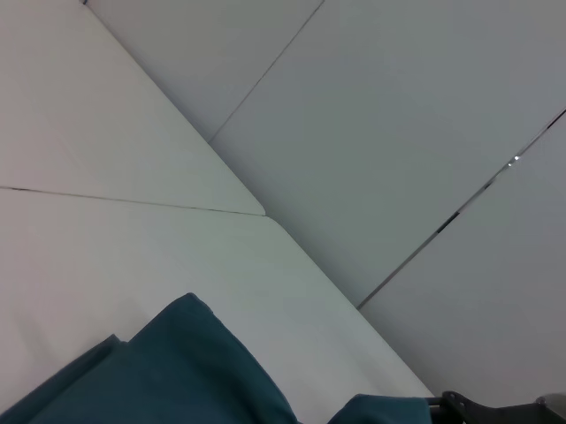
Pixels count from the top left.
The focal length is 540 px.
### What's the distance from my viewpoint to the surface at x=375, y=205 in m? Return JSON.
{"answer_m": 0.831}

### From where the camera is, is the surface at x=177, y=70 the more distant one compared to the surface at x=384, y=208? Return JSON.
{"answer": true}

### If you stretched a string from the surface at x=455, y=122 straight to the surface at x=121, y=359, how long would it be in m? Return JSON.
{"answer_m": 0.608}

### Is the surface at x=295, y=351 farther from the camera than the surface at x=121, y=359? Return JSON.
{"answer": true}

### Camera distance of the surface at x=455, y=122 in m? Return JSON.
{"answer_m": 0.785}

### How far is the surface at x=218, y=276 from where the picture was taken in m? Return JSON.
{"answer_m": 0.570}

### Estimate the true distance between the surface at x=375, y=205 and the surface at x=384, y=208. Report lengths in m. Return JSON.
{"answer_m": 0.014}

### how far is it the surface at x=218, y=276 to the surface at x=177, y=70
Report lengths in m. Return JSON.
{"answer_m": 0.547}

